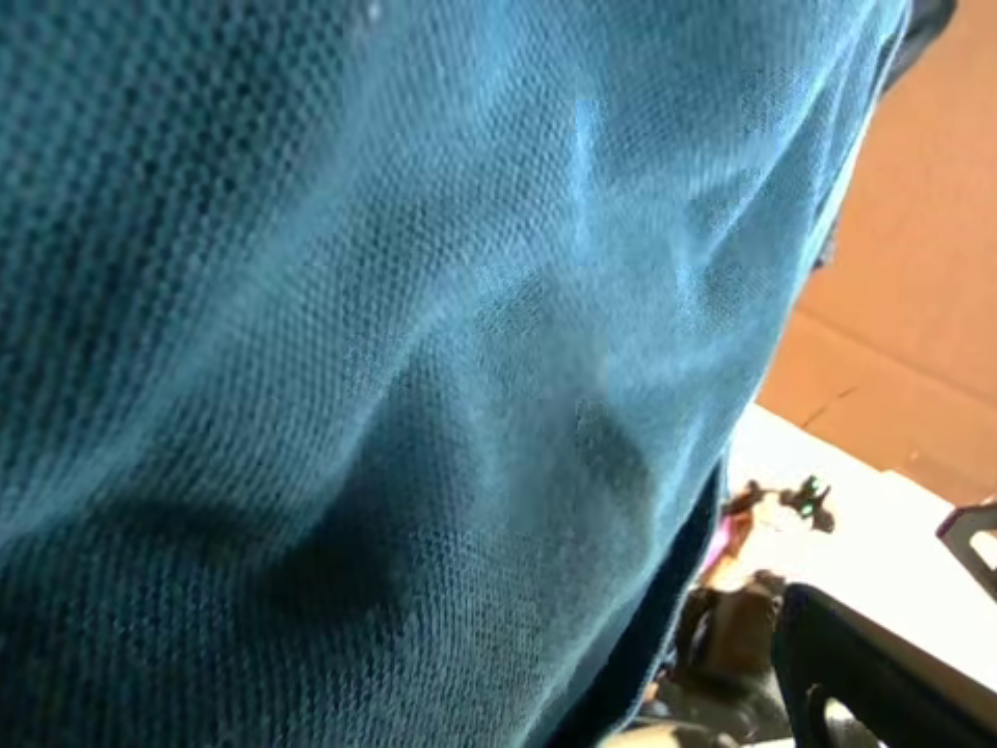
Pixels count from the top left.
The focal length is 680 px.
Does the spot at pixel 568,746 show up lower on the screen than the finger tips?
yes
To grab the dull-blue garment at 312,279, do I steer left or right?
left
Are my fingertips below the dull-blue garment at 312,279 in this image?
yes
